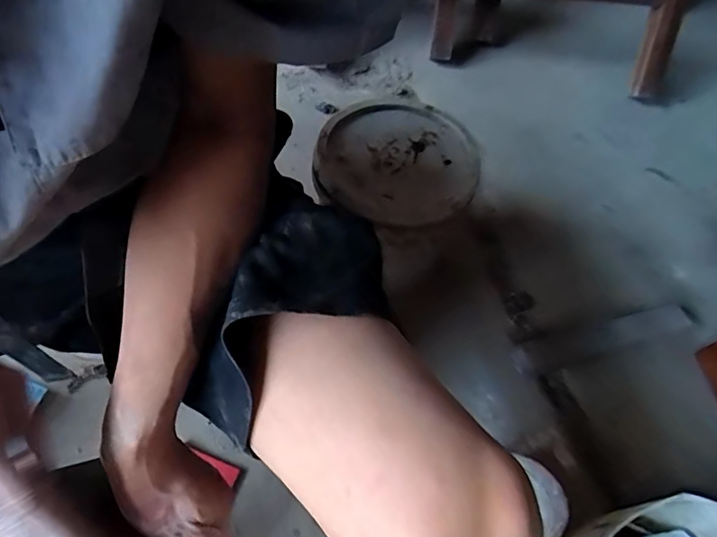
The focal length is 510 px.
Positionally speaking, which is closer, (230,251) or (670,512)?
(230,251)

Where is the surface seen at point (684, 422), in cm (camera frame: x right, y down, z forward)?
(38.0, 18.0, 62.7)

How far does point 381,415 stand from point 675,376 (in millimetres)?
506

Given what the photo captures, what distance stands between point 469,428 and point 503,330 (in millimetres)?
389

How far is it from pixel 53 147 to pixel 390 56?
899 millimetres

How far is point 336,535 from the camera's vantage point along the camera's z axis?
0.311m

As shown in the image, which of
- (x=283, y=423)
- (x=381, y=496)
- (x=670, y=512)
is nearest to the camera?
(x=381, y=496)

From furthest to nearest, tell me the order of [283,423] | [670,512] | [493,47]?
1. [493,47]
2. [670,512]
3. [283,423]

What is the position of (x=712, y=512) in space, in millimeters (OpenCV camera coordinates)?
(266, 185, 406)

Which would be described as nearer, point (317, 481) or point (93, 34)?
point (93, 34)

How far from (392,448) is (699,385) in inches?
20.73

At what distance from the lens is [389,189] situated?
0.562 m

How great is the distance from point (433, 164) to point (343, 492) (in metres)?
0.402

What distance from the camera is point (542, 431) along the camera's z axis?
61.4 cm

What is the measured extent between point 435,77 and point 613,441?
2.232ft

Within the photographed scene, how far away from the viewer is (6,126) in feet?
0.645

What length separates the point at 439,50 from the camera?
962mm

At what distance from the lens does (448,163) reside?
60.1 cm

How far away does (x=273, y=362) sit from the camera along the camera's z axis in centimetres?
33.2

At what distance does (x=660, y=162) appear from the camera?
2.881 ft

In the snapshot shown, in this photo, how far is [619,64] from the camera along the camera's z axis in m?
1.070

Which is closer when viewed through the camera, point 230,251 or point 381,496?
point 381,496

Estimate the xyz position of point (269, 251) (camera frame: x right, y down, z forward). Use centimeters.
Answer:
(-6.2, -1.1, 34.6)
